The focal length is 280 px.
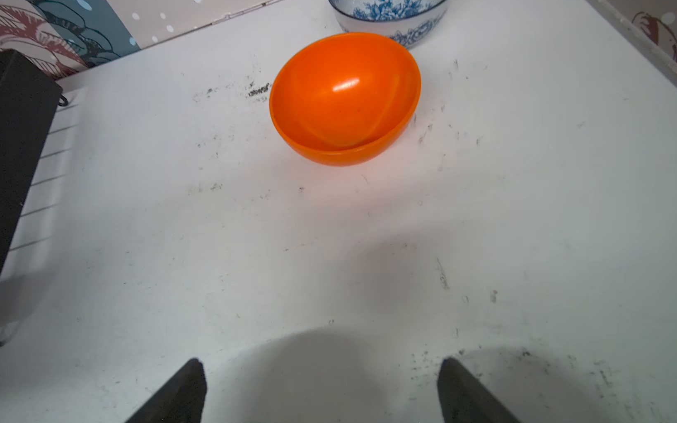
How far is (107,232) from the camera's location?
25.5cm

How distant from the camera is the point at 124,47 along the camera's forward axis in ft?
1.311

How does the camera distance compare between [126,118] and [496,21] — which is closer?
[496,21]

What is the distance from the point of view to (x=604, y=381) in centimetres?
16.8

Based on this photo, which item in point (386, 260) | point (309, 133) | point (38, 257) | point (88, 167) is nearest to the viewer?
point (386, 260)

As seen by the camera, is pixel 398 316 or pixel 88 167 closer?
pixel 398 316

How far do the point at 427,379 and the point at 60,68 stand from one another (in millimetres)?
608

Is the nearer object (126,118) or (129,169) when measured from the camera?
(129,169)

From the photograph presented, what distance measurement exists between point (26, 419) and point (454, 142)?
39.5 cm

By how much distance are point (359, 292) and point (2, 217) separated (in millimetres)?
318

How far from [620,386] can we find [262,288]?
22.6cm

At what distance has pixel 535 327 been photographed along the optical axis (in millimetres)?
181

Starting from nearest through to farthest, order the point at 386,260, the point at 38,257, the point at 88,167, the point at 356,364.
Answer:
the point at 356,364
the point at 386,260
the point at 38,257
the point at 88,167

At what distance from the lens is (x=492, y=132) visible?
0.243 meters

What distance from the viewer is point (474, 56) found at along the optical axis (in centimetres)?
27.9

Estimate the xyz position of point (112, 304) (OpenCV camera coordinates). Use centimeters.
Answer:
(-19.4, 7.4, 22.5)

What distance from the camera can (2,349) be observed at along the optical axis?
0.221 m

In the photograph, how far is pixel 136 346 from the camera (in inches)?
8.23

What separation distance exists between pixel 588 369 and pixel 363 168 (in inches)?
7.39

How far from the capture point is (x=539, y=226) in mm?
205

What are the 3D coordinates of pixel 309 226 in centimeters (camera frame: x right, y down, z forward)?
(-2.5, 1.2, 23.1)

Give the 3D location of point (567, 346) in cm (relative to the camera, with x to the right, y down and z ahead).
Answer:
(13.7, 7.5, 17.6)

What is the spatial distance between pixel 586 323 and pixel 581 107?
0.536 ft
